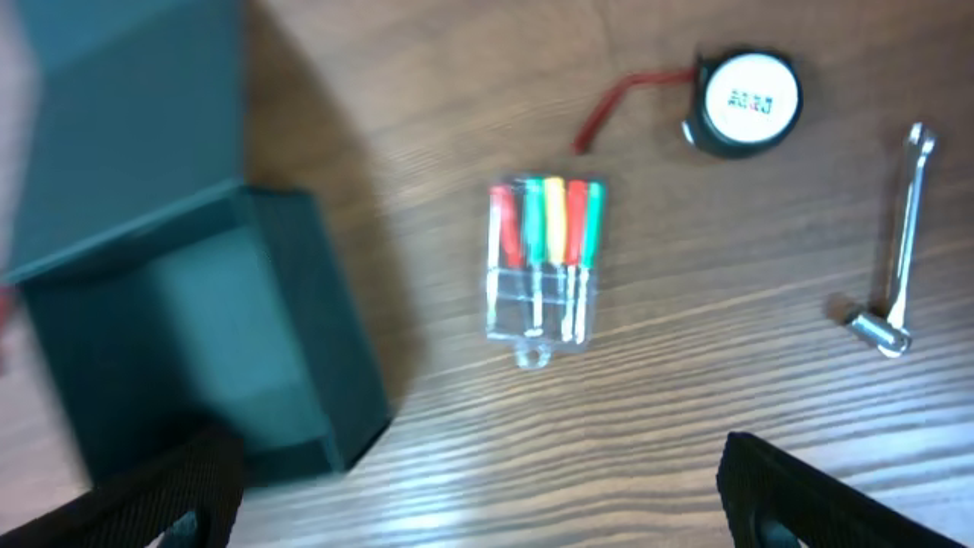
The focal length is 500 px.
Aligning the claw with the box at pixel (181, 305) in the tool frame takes 23.9 cm left and 11.3 cm down.
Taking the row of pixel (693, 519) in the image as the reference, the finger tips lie above it.
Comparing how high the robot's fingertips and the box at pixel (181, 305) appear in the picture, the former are lower.
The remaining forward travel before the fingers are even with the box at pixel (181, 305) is 26.8 cm.
